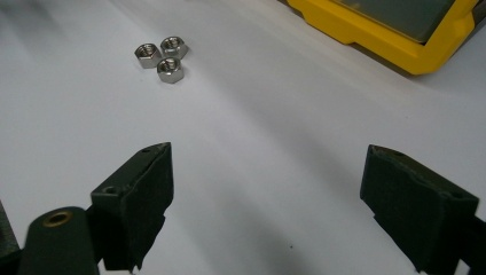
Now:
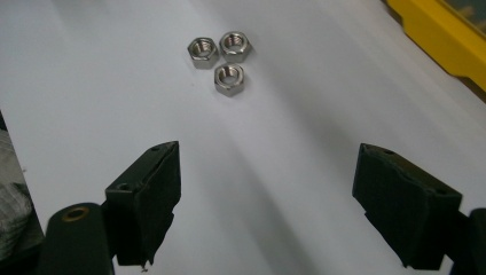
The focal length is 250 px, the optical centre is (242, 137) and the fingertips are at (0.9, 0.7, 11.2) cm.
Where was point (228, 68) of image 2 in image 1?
[168, 61]
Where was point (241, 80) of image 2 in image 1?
[179, 68]
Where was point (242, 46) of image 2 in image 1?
[179, 45]
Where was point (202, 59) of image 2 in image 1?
[147, 58]
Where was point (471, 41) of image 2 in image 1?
[347, 15]
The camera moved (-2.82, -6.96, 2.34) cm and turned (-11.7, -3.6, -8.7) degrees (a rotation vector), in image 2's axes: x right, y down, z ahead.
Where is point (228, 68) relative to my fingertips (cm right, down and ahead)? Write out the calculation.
In image 1: (168, 61)
Lens distortion: small
Corrected for the turn = (168, 61) rotated by (11.7, 3.6, 8.7) degrees = (196, -8)
Disparity in y = -8 − 68 = -76 px
Pixels from centre = -8 − 137 = -145 px
Depth = (focal length × move down − pixels from centre × move ahead) ÷ disparity = (250 × (-6.96) − (-145) × 2.34) ÷ (-76) = (-1740 − (-339.3)) ÷ (-76) = -1400.7 ÷ (-76) = 18.4 cm
Right of the camera = (x − centre x) × depth ÷ focal length = (228 − 242) × 18.4 ÷ 250 = -1.0 cm
Down from the camera = (y − centre y) × depth ÷ focal length = (68 − 137) × 18.4 ÷ 250 = -5.1 cm
Offset = (right, down, depth) − fingertips = (-1.0, -5.1, 18.4) − (0.9, 0.7, 11.2) = (-1.9, -5.8, 7.2) cm
Would closing now pinch that exact spot? no
